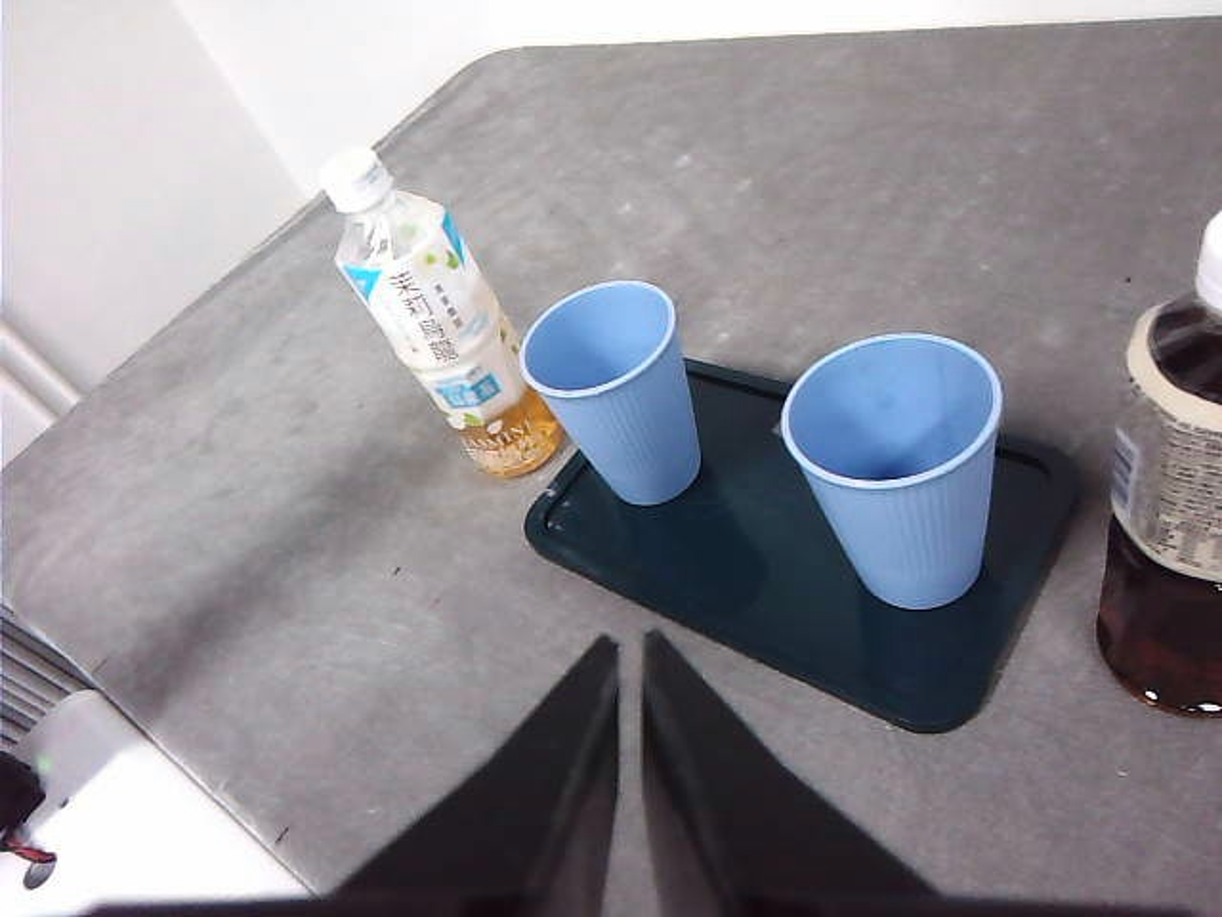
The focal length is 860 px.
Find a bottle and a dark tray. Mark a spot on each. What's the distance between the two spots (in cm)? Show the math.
Bottle: pixel (405, 258), depth ≈ 42.3 cm
Dark tray: pixel (739, 558), depth ≈ 44.4 cm
Difference in the image plane ≈ 22.4 cm
Depth difference = 44.4 - 42.3 = 2.1 cm
Straight-line distance = sqrt(difference in the image plane^2 + depth difference^2) = sqrt(22.4^2 + 2.1^2) = 22.5 cm
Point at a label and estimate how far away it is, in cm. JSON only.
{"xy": [1169, 430], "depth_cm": 23.6}
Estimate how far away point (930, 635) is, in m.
0.384
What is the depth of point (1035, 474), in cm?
42.1
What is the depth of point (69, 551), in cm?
65.1
